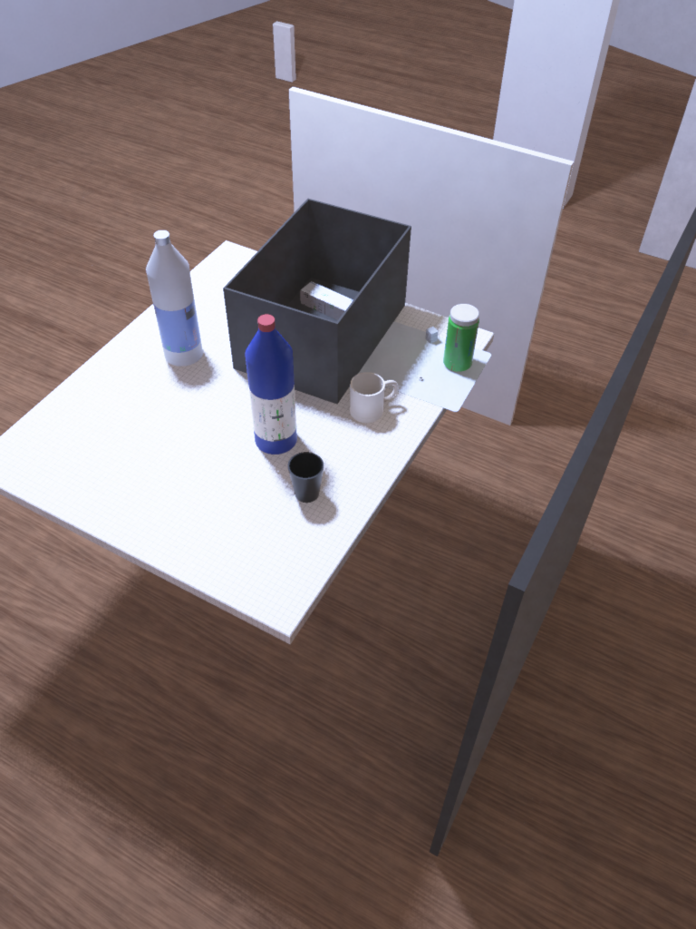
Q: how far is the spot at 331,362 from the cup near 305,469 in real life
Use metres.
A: 0.24 m
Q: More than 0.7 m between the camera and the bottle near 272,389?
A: yep
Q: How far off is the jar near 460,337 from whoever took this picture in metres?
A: 1.73 m
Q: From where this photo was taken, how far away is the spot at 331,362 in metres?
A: 1.65 m
